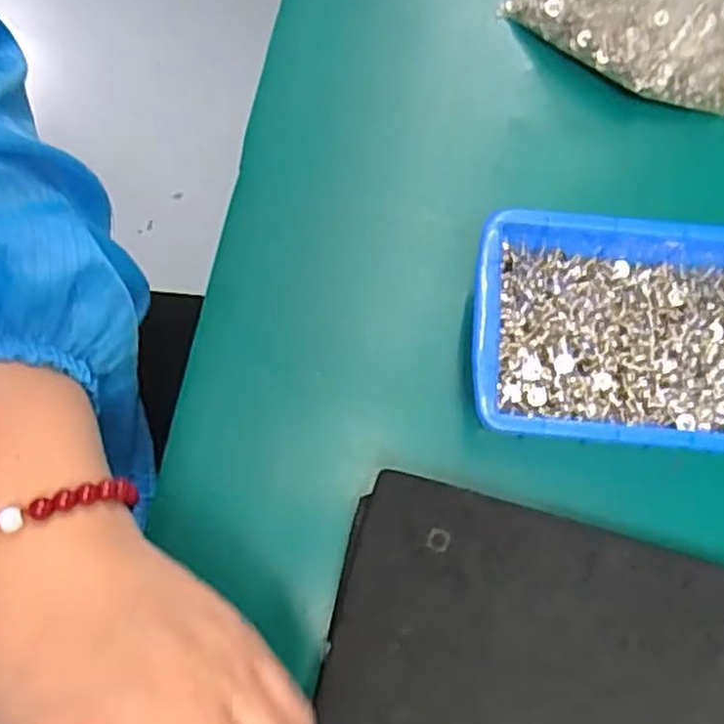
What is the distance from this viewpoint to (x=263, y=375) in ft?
1.214

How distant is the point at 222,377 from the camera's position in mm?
370

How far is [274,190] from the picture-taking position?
0.379 m

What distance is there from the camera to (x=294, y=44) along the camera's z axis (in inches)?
16.37

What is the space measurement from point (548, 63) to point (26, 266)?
28.3 centimetres

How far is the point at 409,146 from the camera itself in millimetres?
387

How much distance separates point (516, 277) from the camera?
347mm

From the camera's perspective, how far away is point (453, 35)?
417mm

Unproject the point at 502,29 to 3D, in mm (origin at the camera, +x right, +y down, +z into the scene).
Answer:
(78, -184, 412)

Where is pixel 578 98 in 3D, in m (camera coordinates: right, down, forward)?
(0.114, -0.139, 0.393)

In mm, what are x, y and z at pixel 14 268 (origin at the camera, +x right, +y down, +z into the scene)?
(-123, -35, 276)

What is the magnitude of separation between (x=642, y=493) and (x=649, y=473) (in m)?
0.010

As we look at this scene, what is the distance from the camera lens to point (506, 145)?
38.5cm

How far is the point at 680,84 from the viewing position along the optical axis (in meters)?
0.380
